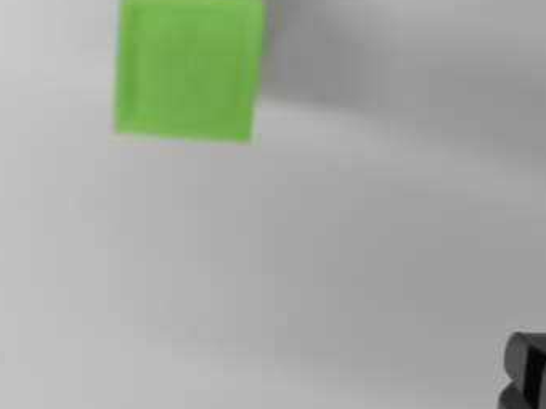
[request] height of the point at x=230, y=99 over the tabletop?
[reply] ~10.4 cm
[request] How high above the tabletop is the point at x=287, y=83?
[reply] ~0.0 cm
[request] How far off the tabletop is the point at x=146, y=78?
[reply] ~10.3 cm
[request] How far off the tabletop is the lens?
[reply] ~40.2 cm
